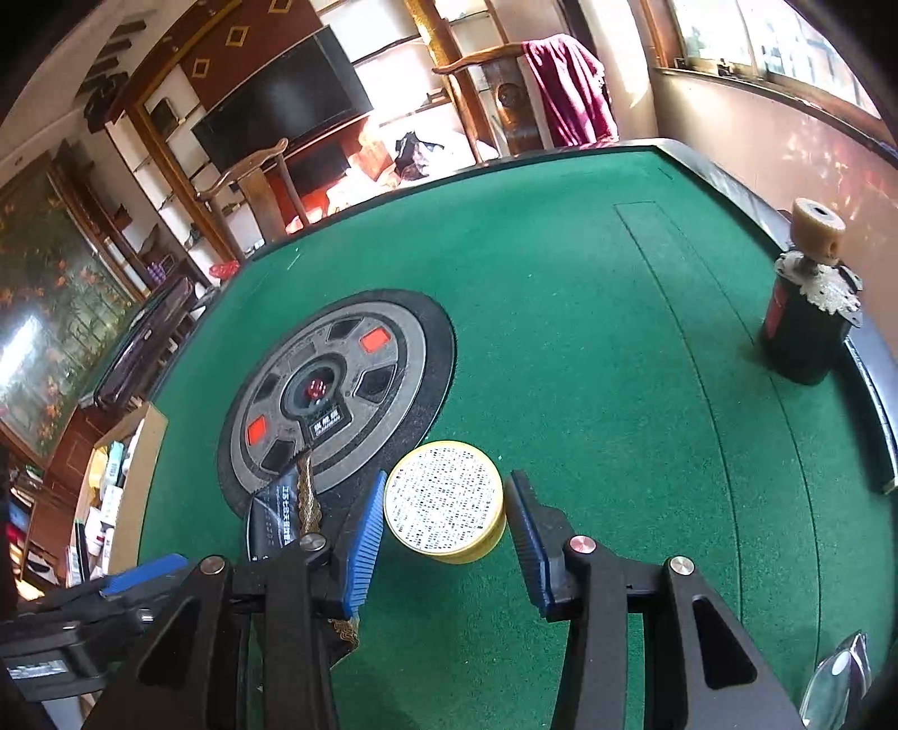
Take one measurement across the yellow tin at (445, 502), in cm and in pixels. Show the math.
Physical size ≈ 3.5 cm
Endpoints: (383, 508), (504, 497)
Size in pixels = √((504 − 383)² + (508 − 497)²) = 121 px
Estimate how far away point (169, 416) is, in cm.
35.6
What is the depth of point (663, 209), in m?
0.26
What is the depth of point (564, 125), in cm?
77.0
